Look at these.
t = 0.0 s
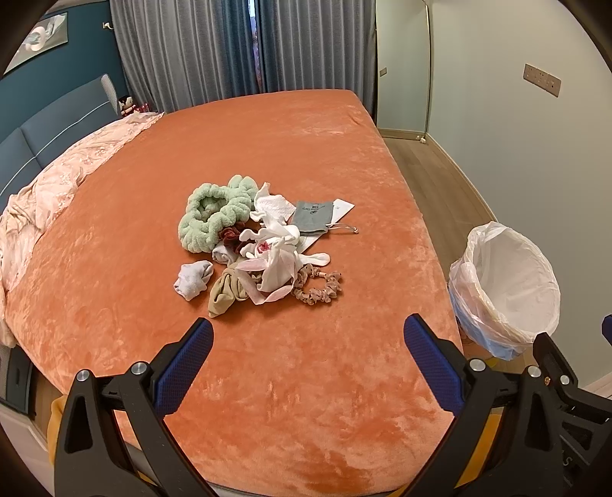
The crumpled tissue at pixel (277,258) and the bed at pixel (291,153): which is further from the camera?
The bed

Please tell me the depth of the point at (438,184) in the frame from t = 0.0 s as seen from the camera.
~134.0 centimetres

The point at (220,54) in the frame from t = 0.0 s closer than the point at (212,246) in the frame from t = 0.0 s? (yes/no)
No

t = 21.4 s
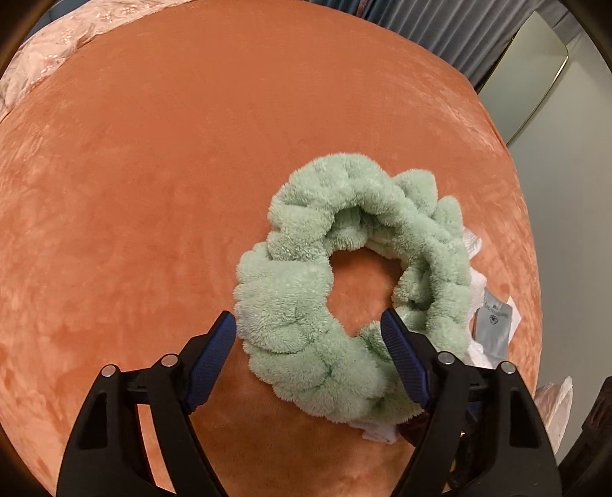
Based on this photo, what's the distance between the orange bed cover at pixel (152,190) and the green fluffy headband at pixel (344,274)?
~17.6 centimetres

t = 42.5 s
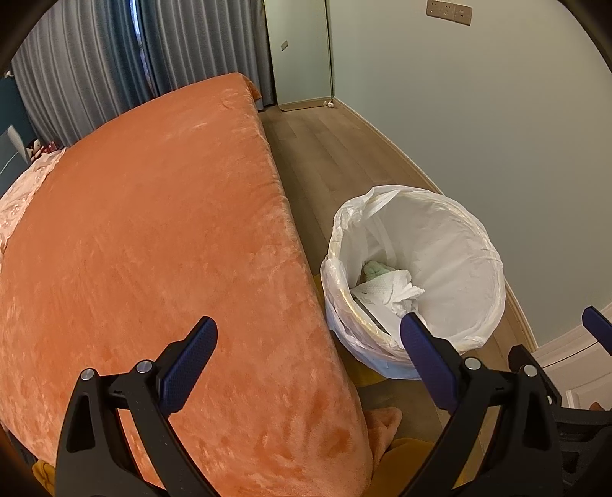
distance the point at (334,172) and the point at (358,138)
~43.2 centimetres

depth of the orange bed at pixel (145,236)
~34.4 centimetres

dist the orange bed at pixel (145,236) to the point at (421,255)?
~50.1 centimetres

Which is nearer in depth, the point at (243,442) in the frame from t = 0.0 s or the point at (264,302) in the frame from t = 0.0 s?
The point at (243,442) in the frame from t = 0.0 s

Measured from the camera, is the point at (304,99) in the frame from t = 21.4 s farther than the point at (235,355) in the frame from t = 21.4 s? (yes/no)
Yes

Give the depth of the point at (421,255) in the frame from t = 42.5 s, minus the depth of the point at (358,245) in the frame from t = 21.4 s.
24.6 centimetres

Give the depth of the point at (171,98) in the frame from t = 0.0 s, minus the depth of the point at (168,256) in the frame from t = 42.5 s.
131.6 centimetres

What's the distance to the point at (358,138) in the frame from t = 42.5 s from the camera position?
~139.3 centimetres

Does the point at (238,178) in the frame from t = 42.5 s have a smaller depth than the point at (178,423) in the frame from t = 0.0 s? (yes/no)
No

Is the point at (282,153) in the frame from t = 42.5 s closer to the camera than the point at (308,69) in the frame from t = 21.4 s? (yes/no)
No

